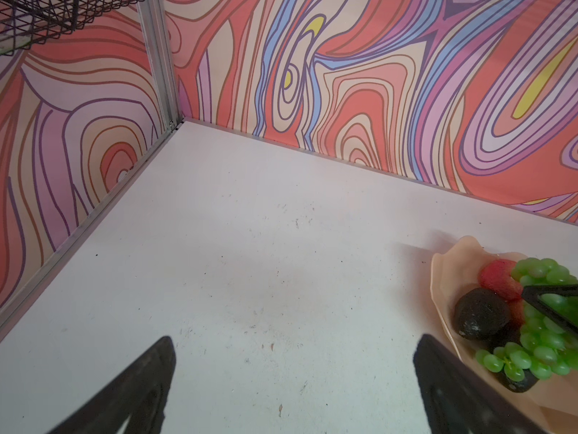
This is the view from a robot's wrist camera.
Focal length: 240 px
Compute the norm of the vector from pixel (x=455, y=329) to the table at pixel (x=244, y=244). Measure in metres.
0.345 m

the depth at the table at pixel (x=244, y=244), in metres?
0.407 m

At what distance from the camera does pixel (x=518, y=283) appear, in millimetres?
361 mm

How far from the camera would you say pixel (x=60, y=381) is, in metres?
0.270 m

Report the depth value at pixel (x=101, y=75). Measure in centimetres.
40.3 cm

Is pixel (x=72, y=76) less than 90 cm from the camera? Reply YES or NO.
YES

